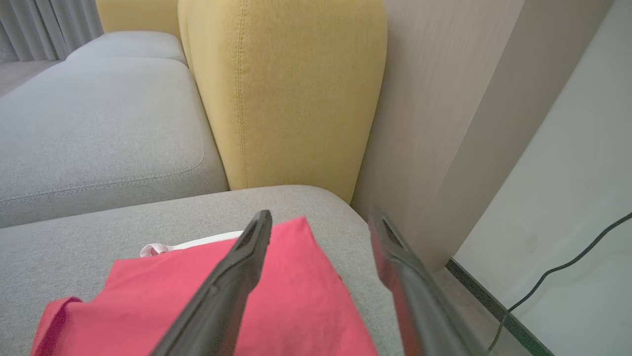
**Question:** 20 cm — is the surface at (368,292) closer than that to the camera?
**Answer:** no

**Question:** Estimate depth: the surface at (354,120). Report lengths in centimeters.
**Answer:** 46.8 cm

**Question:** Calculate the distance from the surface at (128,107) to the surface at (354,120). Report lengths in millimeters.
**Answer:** 599 mm

